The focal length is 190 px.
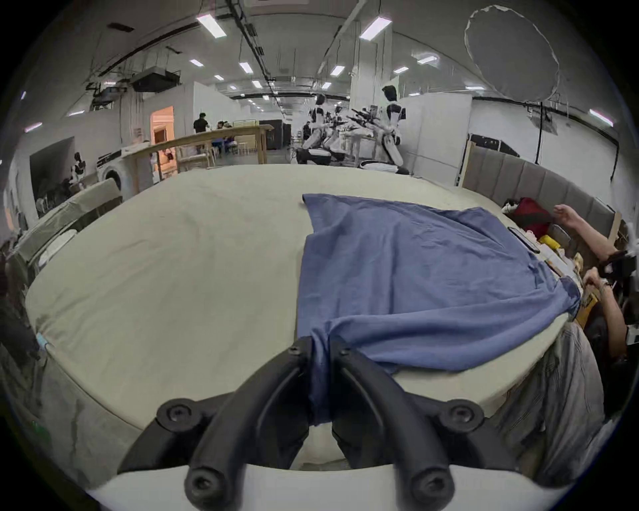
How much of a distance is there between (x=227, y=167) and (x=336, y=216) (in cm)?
94.5

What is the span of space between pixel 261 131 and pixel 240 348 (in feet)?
6.215

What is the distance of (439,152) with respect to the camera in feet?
7.758

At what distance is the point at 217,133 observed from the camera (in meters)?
1.354

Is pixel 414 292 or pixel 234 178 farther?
pixel 234 178

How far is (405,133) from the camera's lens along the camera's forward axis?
2.951 m

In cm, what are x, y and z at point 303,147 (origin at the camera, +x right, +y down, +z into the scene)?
(-32.6, -220.7, 341.8)

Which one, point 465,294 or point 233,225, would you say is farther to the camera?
point 233,225

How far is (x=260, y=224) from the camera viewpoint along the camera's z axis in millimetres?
320

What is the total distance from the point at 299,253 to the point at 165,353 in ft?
0.647

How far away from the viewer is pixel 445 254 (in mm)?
272

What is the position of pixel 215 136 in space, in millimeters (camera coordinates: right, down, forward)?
(-987, -1137, 1380)

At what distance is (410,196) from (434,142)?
290.8cm

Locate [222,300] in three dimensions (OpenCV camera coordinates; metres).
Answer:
(-0.101, 0.047, 0.176)

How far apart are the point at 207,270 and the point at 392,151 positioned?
2.823 m

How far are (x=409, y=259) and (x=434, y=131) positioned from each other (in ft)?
11.123

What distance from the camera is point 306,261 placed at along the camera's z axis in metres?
0.230

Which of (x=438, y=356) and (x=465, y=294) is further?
(x=465, y=294)

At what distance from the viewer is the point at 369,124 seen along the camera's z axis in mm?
2077

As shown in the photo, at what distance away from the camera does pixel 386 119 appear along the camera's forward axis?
2.017 m

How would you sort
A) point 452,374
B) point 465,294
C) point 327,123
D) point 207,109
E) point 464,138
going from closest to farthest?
point 452,374, point 465,294, point 464,138, point 327,123, point 207,109

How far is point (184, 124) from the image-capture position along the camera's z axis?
13.813 feet

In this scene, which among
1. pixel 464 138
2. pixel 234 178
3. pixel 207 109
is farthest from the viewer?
pixel 207 109
